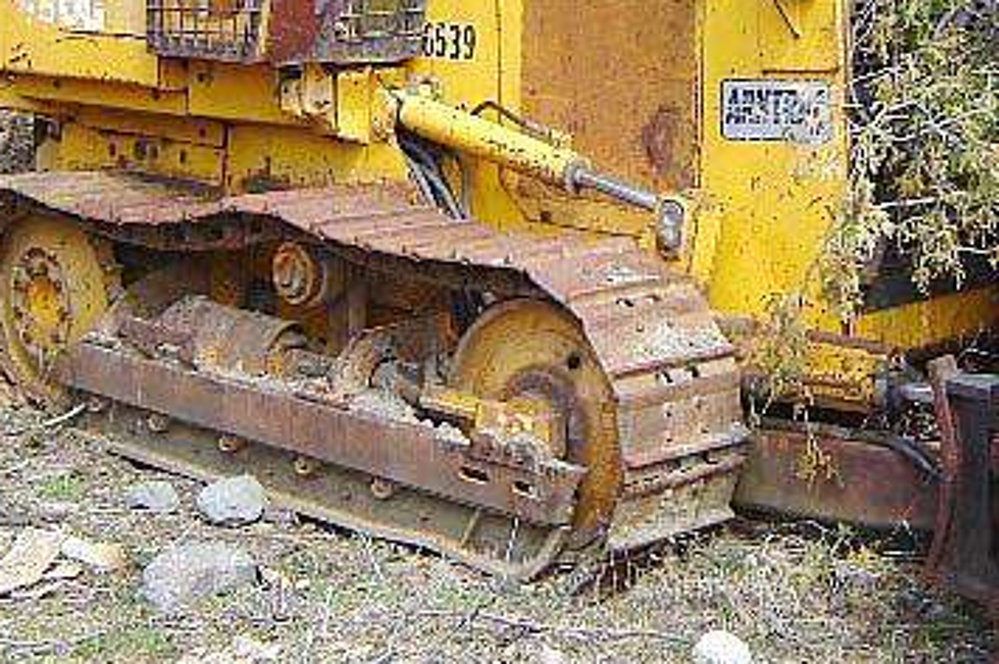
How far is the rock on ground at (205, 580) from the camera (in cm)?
526.2
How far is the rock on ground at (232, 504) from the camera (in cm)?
584.0
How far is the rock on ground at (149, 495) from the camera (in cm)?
598.0
